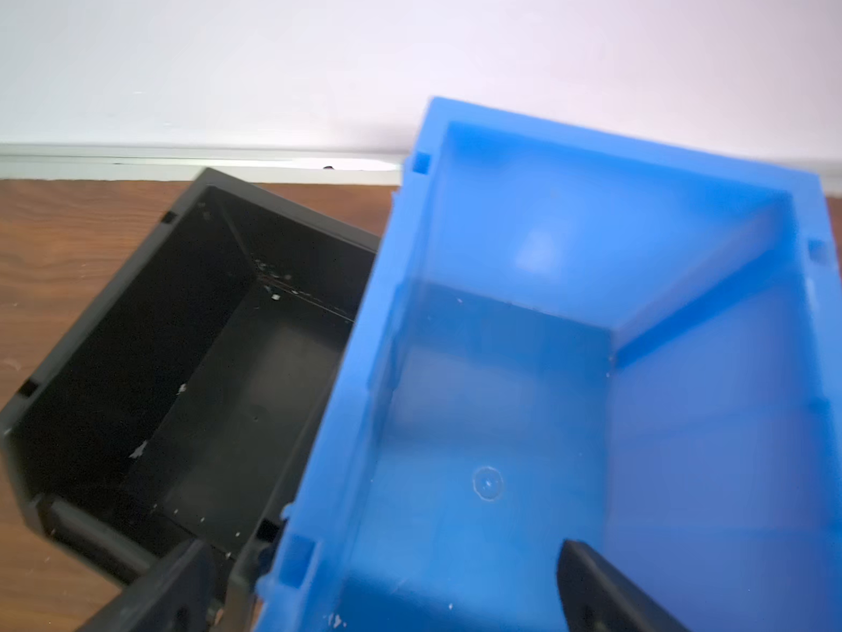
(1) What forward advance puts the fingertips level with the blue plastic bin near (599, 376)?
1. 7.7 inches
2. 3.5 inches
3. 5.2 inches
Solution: 3.
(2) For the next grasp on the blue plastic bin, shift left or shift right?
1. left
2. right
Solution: 2.
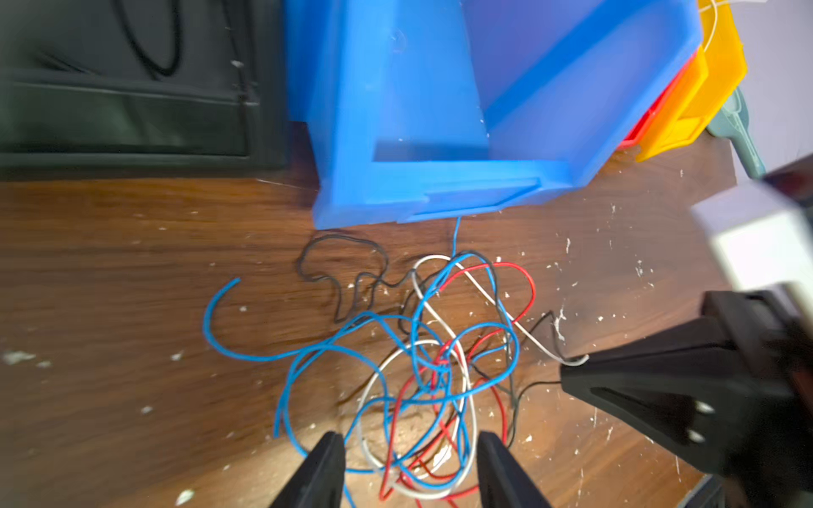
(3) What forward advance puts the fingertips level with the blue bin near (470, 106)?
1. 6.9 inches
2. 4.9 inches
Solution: 1.
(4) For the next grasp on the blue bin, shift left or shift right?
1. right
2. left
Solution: 1.
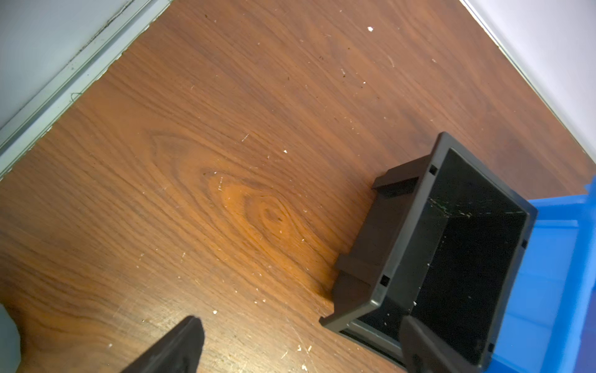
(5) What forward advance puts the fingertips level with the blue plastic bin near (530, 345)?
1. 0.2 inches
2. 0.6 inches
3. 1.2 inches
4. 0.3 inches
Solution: 3.
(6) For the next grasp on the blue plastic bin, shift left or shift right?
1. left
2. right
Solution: 2.
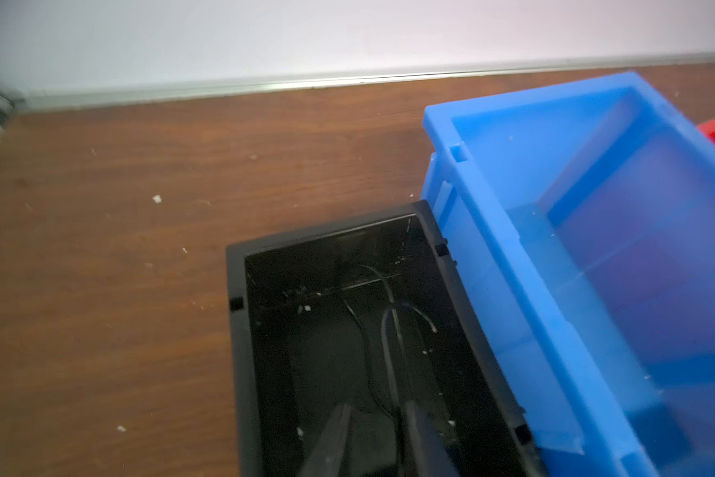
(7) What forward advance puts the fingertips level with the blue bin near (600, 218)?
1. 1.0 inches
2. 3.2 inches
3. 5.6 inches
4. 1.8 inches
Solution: 3.
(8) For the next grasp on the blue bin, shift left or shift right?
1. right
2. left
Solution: 1.
